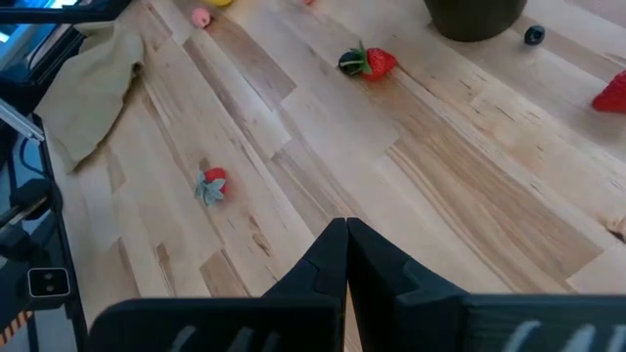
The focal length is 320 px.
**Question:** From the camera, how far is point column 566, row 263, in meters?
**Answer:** 0.23

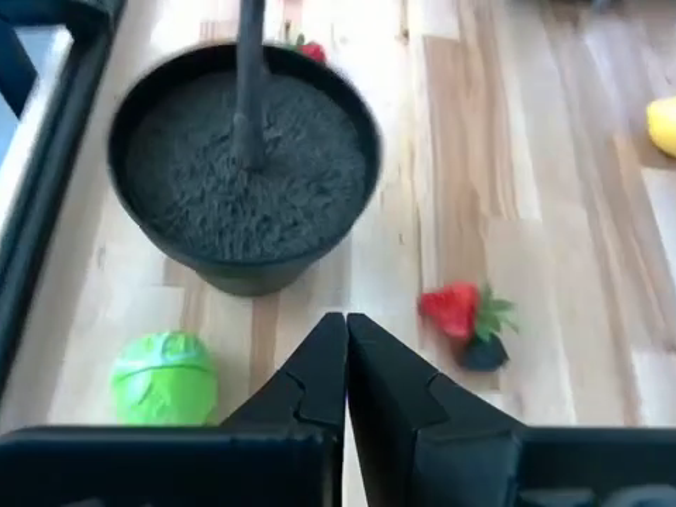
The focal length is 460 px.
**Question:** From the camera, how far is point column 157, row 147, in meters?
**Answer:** 0.21

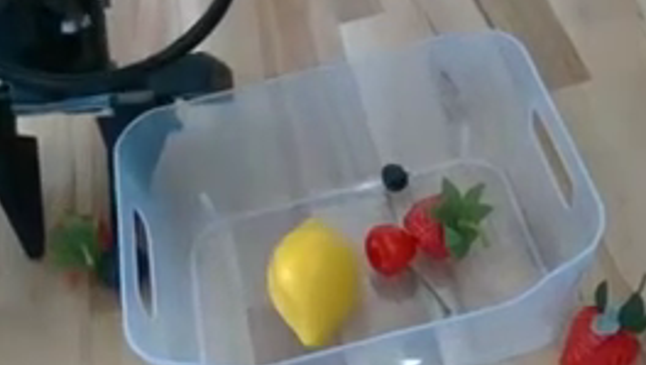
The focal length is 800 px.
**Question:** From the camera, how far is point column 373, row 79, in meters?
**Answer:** 0.47

